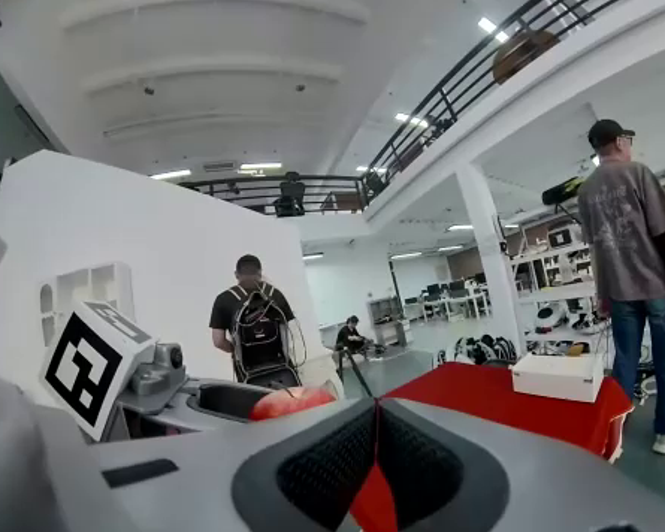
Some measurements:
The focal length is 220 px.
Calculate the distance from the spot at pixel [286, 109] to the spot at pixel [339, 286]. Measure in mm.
4326 millimetres

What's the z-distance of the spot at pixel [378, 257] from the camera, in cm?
559 centimetres

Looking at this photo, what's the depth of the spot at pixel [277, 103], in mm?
4676 millimetres

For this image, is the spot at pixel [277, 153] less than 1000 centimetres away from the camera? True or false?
true

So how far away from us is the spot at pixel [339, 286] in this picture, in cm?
530 centimetres

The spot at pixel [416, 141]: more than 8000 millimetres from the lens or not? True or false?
false

